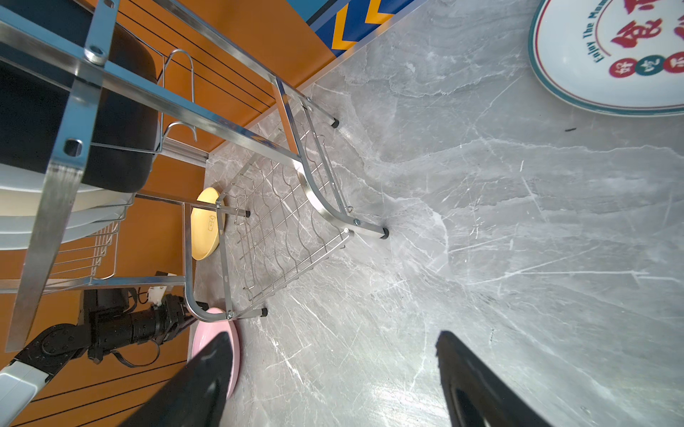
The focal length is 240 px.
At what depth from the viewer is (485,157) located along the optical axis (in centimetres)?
29.5

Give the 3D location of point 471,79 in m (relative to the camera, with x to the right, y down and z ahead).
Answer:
(0.185, -0.160, 0.322)

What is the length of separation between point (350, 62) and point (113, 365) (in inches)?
35.25

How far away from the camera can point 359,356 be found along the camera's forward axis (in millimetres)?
352

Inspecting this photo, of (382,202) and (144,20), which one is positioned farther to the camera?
(144,20)

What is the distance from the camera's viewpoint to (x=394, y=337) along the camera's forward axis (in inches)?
12.81

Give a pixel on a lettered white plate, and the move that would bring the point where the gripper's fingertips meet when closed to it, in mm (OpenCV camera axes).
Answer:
(610, 55), offset (276, -191, 144)

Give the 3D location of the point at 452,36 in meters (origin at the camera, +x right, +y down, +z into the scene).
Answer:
(0.174, -0.233, 0.350)

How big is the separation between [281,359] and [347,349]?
0.16 metres

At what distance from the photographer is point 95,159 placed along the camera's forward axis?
0.533 feet

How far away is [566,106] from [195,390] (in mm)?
374

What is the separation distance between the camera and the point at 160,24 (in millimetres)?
451

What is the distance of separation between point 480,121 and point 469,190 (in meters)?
0.09

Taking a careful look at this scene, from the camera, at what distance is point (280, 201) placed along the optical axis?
1.760 ft

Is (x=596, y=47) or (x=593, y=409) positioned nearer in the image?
(x=593, y=409)

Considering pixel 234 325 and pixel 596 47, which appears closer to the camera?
pixel 596 47

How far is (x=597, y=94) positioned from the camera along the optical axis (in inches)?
9.21

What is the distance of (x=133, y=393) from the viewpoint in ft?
2.08
